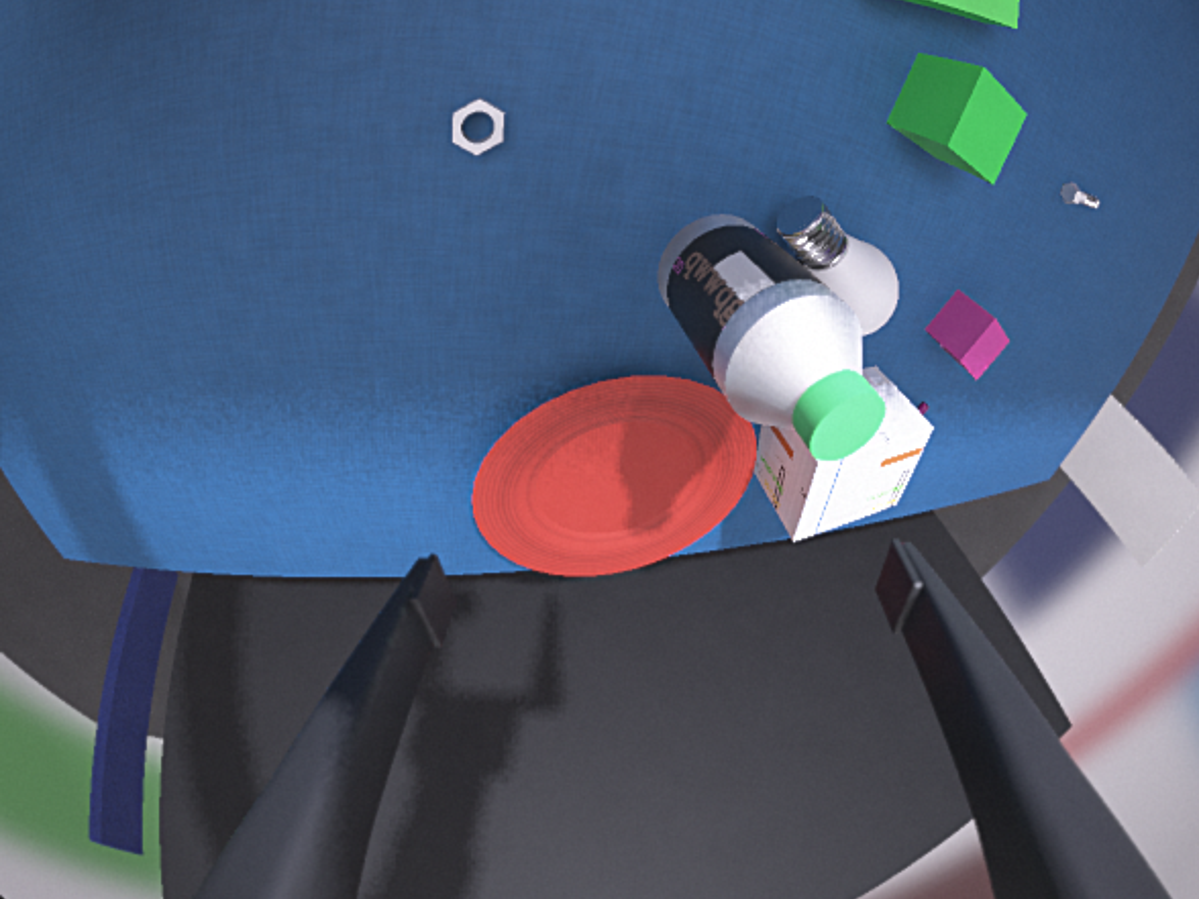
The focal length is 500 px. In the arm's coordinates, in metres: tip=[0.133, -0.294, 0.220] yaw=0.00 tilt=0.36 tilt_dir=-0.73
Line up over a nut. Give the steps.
Nut: at (478, 141)
Where the gripper would land: (559, 268)
Error right in the picture ≈ -0.025 m
Error up in the picture ≈ 0.065 m
Picture right, in the arm's axes = (cos(yaw), sin(yaw)) = (cos(0.00), sin(0.00)) = (1.000, 0.000)
Picture up, in the arm's axes = (-sin(yaw), cos(yaw)) = (0.000, 1.000)
Move = error right · picture right + error up · picture up = -0.025 · (1.000, 0.000) + 0.065 · (0.000, 1.000) = (-0.025, 0.065) m
Target = tip + move = (0.133, -0.294) + (-0.025, 0.065) = (0.108, -0.229) m
Length of the move = √((-0.025)² + 0.065²) = 0.070 m
Lined up before the move (within 0.02 m)? 0.070 ≥ 0.02, so no
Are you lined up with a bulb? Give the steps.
Bulb: at (841, 261)
Where the gripper would land: (559, 268)
Error right in the picture ≈ 0.123 m
Error up in the picture ≈ 0.002 m
Picture right, in the arm's axes = (cos(yaw), sin(yaw)) = (cos(0.00), sin(0.00)) = (1.000, 0.000)
Picture up, in the arm's axes = (-sin(yaw), cos(yaw)) = (0.000, 1.000)
Move = error right · picture right + error up · picture up = 0.123 · (1.000, 0.000) + 0.002 · (0.000, 1.000) = (0.123, 0.002) m
Target = tip + move = (0.133, -0.294) + (0.123, 0.002) = (0.256, -0.292) m
Length of the move = √(0.123² + 0.002²) = 0.123 m
Lined up (within 0.02 m)? 0.123 ≥ 0.02, so no
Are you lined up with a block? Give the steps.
Block: at (957, 115)
Where the gripper would land: (559, 268)
Error right in the picture ≈ 0.177 m
Error up in the picture ≈ 0.077 m
Picture right, in the arm's axes = (cos(yaw), sin(yaw)) = (cos(0.00), sin(0.00)) = (1.000, 0.000)
Picture up, in the arm's axes = (-sin(yaw), cos(yaw)) = (0.000, 1.000)
Move = error right · picture right + error up · picture up = 0.177 · (1.000, 0.000) + 0.077 · (0.000, 1.000) = (0.177, 0.077) m
Target = tip + move = (0.133, -0.294) + (0.177, 0.077) = (0.310, -0.217) m
Length of the move = √(0.177² + 0.077²) = 0.193 m
Lined up (within 0.02 m)? 0.193 ≥ 0.02, so no
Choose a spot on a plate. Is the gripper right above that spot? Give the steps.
Plate: at (614, 476)
Where the gripper would land: (559, 268)
Error right in the picture ≈ 0.012 m
Error up in the picture ≈ -0.143 m
Picture right, in the arm's axes = (cos(yaw), sin(yaw)) = (cos(0.00), sin(0.00)) = (1.000, 0.000)
Picture up, in the arm's axes = (-sin(yaw), cos(yaw)) = (0.000, 1.000)
Move = error right · picture right + error up · picture up = 0.012 · (1.000, 0.000) + (-0.143) · (0.000, 1.000) = (0.012, -0.143) m
Target = tip + move = (0.133, -0.294) + (0.012, -0.143) = (0.145, -0.437) m
Length of the move = √(0.012² + (-0.143)²) = 0.144 m
Lined up (within 0.02 m)? 0.144 ≥ 0.02, so no
